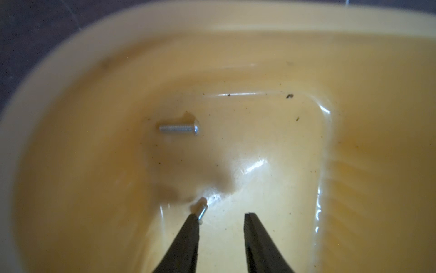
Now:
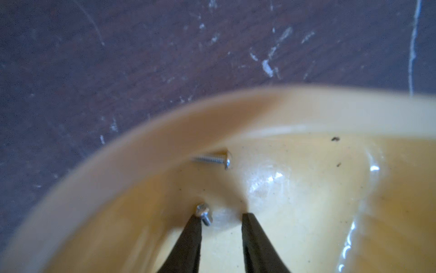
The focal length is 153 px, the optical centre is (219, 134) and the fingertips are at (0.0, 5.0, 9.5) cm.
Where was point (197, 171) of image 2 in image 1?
[172, 144]
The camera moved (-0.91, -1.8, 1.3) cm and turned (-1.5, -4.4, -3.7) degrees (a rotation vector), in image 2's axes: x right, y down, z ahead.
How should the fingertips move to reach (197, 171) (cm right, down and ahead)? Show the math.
Same point in image 1: (172, 144)
Lens distortion: small
Without the rotation = (172, 144) rotated by (1.5, 4.4, 3.7) degrees = (184, 137)
Disparity in y = 137 − 171 = -34 px
Pixels from centre = 137 − 134 = 3 px
Depth = (focal length × move down − pixels from centre × move ahead) / disparity = (153 × (-1.8) − 3 × 1.3) / (-34) = (-275.4 − 3.9) / (-34) = -279.3 / (-34) = 8.2 cm
Right of the camera = (x − centre x) × depth / focal length = (197 − 219) × 8.2 / 153 = -1.2 cm
Down from the camera = (y − centre y) × depth / focal length = (171 − 134) × 8.2 / 153 = 2.0 cm
Offset = (right, down, depth) − fingertips = (-1.2, 2.0, 8.2) − (0.0, 5.0, 9.5) = (-1.2, -3.0, -1.3) cm
Between the fingers? no
